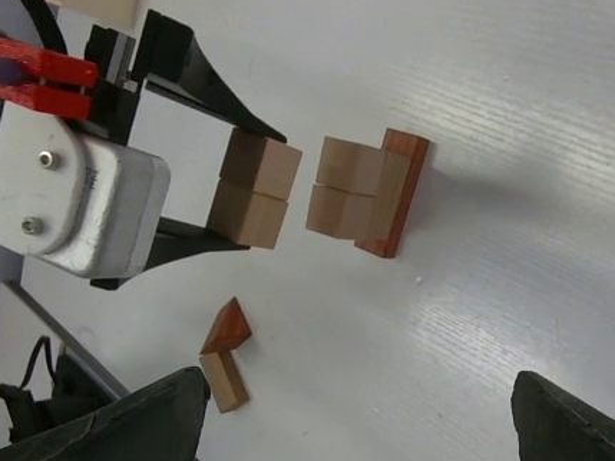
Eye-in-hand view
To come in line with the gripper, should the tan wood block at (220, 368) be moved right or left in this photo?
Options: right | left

right

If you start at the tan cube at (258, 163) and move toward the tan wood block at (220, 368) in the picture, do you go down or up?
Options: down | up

down

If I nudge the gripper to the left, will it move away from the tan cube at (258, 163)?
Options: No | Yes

No

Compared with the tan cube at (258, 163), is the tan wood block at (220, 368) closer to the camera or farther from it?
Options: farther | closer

farther

